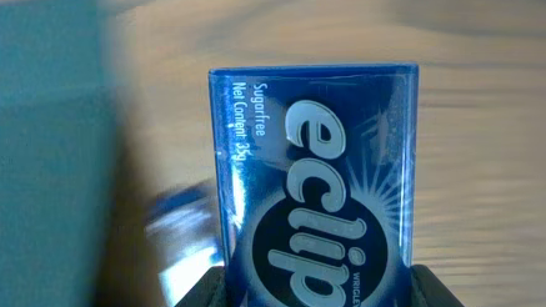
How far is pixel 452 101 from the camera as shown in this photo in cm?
25.9

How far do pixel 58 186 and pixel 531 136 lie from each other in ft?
1.023

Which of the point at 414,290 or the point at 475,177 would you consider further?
the point at 475,177

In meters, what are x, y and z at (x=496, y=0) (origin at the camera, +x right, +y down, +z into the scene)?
(0.147, -0.101, 0.252)

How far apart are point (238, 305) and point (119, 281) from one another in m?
0.264

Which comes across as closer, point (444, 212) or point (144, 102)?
point (444, 212)

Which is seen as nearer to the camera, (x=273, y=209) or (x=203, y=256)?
(x=273, y=209)

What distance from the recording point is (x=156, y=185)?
301 millimetres

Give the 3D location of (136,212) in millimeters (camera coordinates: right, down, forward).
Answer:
(-98, 43, 305)

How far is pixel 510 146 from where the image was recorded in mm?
253

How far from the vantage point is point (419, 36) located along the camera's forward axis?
262 millimetres

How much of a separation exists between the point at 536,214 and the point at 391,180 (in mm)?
240

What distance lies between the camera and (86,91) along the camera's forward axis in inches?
12.05

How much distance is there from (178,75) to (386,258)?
253 mm

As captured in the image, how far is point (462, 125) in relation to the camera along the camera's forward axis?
0.847ft

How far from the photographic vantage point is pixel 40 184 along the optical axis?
282mm

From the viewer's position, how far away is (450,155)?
260mm

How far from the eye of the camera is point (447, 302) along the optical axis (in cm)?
6.6

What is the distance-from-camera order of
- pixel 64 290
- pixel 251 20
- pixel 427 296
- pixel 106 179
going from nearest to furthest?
1. pixel 427 296
2. pixel 64 290
3. pixel 251 20
4. pixel 106 179

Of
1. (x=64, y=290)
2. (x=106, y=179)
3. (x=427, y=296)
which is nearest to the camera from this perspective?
(x=427, y=296)

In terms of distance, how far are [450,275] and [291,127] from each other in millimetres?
241

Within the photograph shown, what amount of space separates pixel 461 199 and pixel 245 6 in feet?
0.652

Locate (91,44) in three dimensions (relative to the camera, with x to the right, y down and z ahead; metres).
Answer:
(-0.131, -0.080, 0.308)
